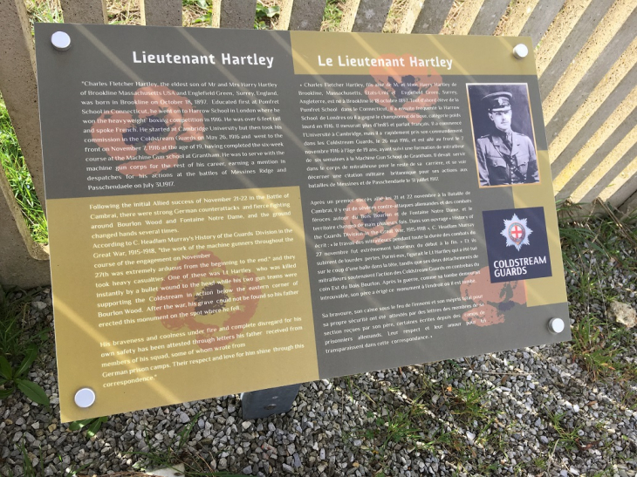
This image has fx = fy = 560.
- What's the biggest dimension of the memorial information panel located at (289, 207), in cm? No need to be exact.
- That's around 58 cm.
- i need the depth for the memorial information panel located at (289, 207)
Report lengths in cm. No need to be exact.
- I'd estimate 65 cm.
